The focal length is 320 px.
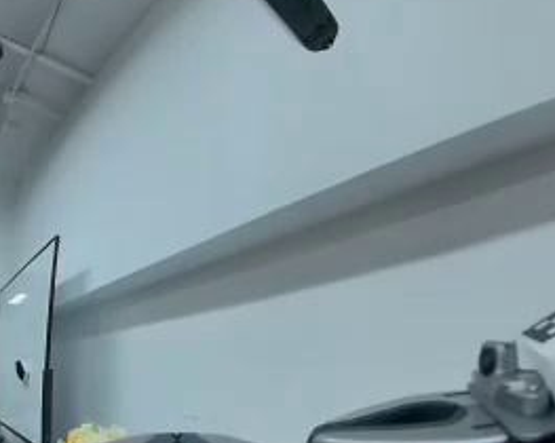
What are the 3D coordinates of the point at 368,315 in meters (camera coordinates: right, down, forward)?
(0.217, 0.211, 0.747)

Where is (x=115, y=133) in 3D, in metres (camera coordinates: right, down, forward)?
(-0.762, -0.457, 1.416)

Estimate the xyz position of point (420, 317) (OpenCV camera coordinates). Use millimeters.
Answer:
(319, 196, 690)

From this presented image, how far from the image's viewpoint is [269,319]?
34.27 inches

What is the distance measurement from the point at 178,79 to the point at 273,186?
0.746 meters

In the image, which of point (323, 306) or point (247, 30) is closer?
point (323, 306)

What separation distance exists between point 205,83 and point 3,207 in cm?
271.6

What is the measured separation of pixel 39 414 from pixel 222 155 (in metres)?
1.139

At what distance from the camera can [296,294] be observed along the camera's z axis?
33.68 inches

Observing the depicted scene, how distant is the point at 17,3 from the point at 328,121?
2.123m

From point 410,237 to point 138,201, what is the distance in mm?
896

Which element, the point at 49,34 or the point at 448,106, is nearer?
the point at 448,106

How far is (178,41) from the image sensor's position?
132.3 cm

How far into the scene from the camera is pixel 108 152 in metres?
1.391

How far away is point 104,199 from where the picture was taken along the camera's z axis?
4.215ft

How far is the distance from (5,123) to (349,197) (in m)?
2.707

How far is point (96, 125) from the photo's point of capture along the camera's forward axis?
1.601m

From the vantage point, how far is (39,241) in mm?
1687

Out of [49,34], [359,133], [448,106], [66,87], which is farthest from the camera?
[66,87]

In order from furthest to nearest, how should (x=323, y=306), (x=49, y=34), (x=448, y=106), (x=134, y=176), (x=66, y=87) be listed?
(x=66, y=87) → (x=49, y=34) → (x=134, y=176) → (x=323, y=306) → (x=448, y=106)

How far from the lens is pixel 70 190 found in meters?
1.559

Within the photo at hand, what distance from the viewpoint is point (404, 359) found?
0.675m

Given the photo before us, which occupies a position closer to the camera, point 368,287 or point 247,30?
point 368,287
